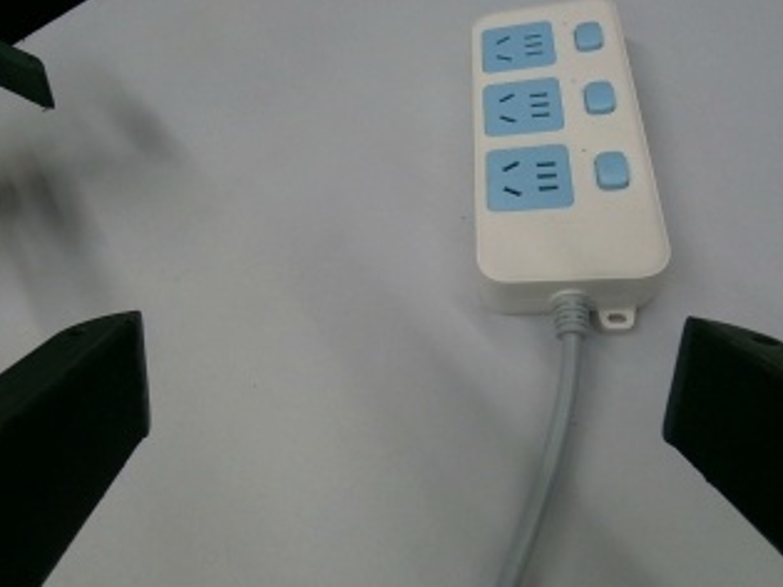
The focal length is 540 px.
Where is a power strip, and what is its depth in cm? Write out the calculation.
Position in the image: (567, 207)
Edge pixels: (477, 182), (649, 158)
Apparent size = √((649 − 477)² + (182 − 158)²) = 174 px
True size ≈ 6.8 cm
Depth = focal length × true size / apparent size = 540 × 6.8 / 174 = 21.1 cm
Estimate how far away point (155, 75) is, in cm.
38.5
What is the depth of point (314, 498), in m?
0.213
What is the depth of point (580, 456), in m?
0.195
